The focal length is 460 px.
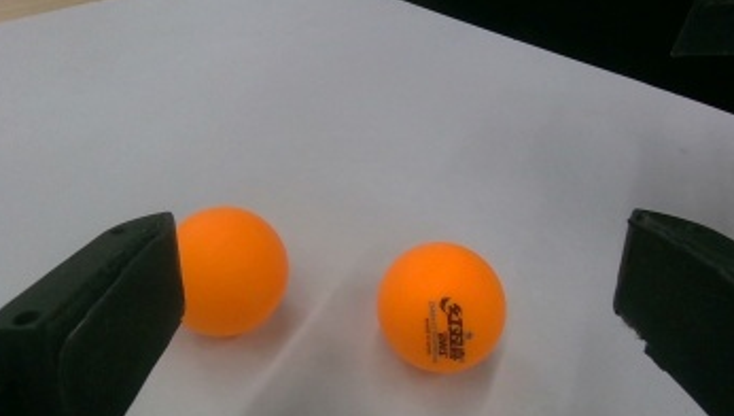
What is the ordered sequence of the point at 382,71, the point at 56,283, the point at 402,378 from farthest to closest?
the point at 382,71, the point at 402,378, the point at 56,283

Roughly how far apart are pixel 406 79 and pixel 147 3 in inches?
7.78

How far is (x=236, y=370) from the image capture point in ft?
0.471

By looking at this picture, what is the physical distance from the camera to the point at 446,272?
0.134m

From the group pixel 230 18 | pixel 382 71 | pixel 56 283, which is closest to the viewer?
pixel 56 283

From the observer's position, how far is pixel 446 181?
0.756 ft

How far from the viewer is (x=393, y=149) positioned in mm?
243

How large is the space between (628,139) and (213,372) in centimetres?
27.6

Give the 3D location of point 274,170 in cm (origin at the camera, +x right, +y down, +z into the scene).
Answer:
(-4.3, -1.7, 21.4)

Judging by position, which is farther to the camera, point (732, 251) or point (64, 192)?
point (64, 192)

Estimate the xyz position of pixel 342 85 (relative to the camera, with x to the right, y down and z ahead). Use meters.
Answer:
(-0.015, -0.075, 0.282)

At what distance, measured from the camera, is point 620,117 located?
0.311 metres

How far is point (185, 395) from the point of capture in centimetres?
13.5

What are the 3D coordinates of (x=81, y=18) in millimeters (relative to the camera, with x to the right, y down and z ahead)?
(-188, -125, 294)

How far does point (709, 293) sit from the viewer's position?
0.067m

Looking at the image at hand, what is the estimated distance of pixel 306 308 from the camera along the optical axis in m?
0.164

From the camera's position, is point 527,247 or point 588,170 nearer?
point 527,247

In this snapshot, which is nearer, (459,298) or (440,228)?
(459,298)

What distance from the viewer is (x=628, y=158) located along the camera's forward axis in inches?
10.88

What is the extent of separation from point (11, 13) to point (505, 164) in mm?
368

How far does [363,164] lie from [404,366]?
0.348ft

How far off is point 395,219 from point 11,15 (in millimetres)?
335

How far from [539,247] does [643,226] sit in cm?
13.1
